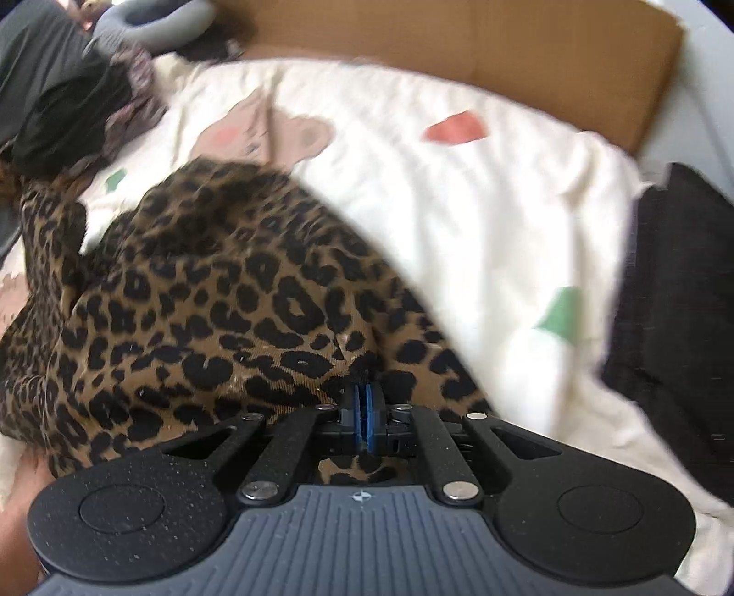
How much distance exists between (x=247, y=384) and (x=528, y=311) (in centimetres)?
17.4

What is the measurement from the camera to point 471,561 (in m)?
0.041

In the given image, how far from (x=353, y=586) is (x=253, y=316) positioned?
0.526 feet

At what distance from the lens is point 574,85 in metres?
0.260

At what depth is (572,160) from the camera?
0.271 meters

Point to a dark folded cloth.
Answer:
[678,316]

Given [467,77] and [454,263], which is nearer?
[454,263]

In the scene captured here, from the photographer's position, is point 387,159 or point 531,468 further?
point 387,159

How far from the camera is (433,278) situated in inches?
9.09

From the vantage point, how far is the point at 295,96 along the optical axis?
377mm

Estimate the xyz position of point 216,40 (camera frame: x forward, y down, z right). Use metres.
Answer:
(0.465, -0.545, -0.306)

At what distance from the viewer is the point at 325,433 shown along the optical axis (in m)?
0.088

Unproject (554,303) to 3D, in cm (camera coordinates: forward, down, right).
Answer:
(20.0, -0.8, 11.9)

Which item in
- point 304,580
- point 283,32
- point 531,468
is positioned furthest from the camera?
point 283,32

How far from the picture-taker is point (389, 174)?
0.291m

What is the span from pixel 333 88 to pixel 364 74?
0.174 feet

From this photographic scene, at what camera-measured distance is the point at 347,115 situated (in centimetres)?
34.5

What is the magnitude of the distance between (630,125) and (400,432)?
0.386 m
